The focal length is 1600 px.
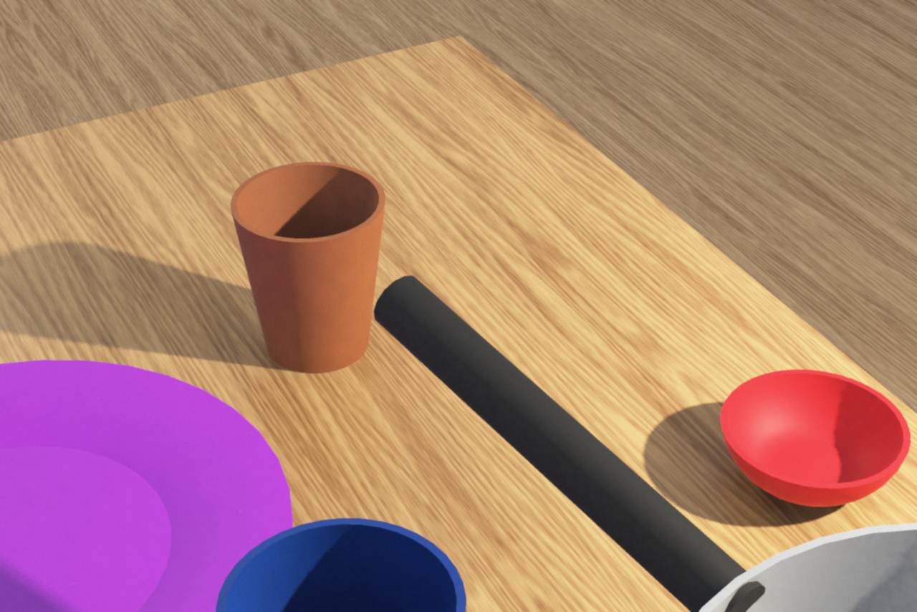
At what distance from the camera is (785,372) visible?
0.728 m

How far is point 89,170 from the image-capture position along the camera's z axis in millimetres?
934

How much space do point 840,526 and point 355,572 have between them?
0.821 ft

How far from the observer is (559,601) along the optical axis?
64.8 centimetres

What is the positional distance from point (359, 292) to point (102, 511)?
0.156 meters

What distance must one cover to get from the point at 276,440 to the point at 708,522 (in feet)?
0.653

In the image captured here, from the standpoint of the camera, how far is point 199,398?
28.94 inches

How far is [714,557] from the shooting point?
50.3 cm

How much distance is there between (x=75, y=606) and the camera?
25.25 inches

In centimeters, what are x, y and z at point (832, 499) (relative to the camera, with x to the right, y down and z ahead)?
(15.7, 8.1, 67.0)

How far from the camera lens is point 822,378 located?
72.6 cm

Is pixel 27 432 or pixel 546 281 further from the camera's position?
pixel 546 281

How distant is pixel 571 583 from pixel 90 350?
0.280 meters

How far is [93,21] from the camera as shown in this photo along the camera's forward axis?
266.6 cm

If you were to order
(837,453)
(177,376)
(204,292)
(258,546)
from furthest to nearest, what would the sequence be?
(204,292)
(177,376)
(837,453)
(258,546)

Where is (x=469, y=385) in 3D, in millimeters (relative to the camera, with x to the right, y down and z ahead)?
(4, 27, 554)

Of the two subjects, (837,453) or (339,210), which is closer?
(837,453)
